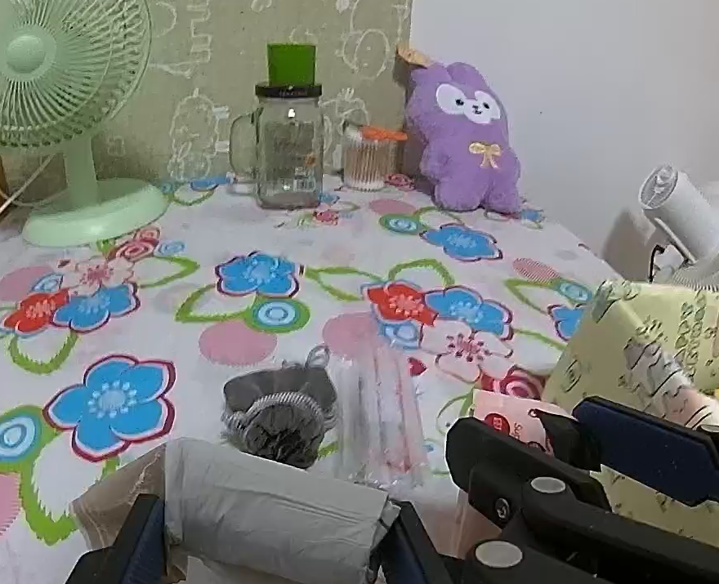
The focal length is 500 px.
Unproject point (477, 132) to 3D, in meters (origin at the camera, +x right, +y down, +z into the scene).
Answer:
(0.149, -0.198, 0.590)

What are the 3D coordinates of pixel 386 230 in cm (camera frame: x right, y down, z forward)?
(2.8, -6.4, 52.3)

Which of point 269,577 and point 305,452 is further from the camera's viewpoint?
point 305,452

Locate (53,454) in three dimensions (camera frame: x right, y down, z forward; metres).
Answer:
(-0.167, 0.086, 0.228)

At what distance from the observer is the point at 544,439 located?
136 millimetres

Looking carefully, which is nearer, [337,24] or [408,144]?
[337,24]

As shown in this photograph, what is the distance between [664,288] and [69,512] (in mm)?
343

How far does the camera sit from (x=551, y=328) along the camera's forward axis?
1.279ft

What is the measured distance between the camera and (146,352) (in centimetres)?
31.6

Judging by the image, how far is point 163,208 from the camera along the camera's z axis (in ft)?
1.777

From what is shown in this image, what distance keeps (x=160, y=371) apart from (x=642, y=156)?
2.938ft

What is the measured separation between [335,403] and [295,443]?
60 mm

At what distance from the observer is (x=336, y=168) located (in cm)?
66.2

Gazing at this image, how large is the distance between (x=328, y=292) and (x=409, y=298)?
0.215ft

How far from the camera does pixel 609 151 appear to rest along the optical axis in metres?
0.794

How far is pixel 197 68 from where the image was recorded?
578 millimetres

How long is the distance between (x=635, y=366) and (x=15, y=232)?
60.3cm

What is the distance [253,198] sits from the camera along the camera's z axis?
1.909ft

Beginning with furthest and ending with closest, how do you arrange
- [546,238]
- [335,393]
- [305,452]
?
[546,238]
[335,393]
[305,452]

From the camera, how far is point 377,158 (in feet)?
2.028

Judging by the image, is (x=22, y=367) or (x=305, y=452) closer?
(x=305, y=452)

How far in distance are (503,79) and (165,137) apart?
0.488m

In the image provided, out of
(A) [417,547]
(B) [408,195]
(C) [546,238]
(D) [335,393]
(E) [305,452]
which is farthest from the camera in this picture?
(B) [408,195]
